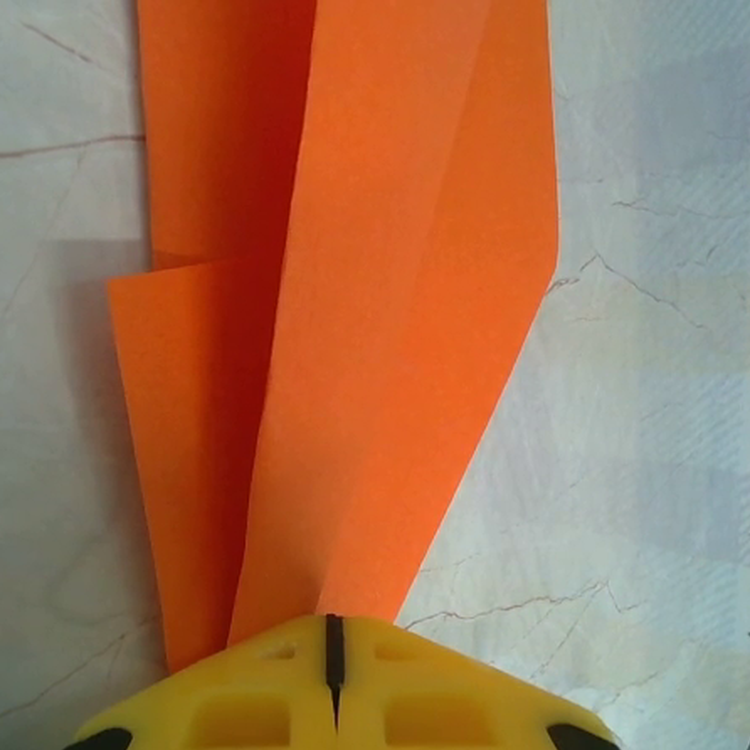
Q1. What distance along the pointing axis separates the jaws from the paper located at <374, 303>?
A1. 1.9 centimeters

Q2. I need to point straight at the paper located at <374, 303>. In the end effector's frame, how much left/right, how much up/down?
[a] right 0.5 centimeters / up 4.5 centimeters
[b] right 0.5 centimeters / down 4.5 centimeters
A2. a

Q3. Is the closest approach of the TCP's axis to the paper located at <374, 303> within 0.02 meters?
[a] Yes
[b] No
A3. b

